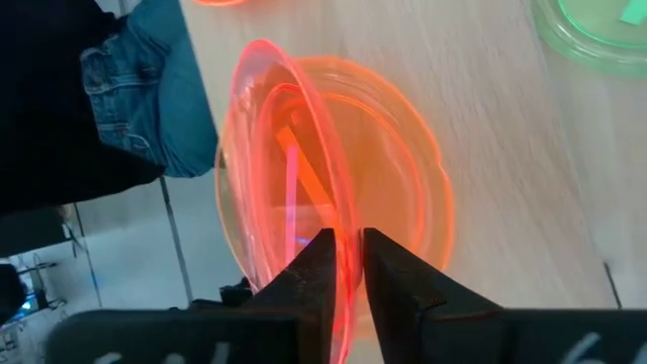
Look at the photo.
to reach the green plate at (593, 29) the gripper should move how much each direction in its frame
Reply in plain English.
=> The move is 17.1 centimeters to the right, 7.6 centimeters up and 14.4 centimeters forward.
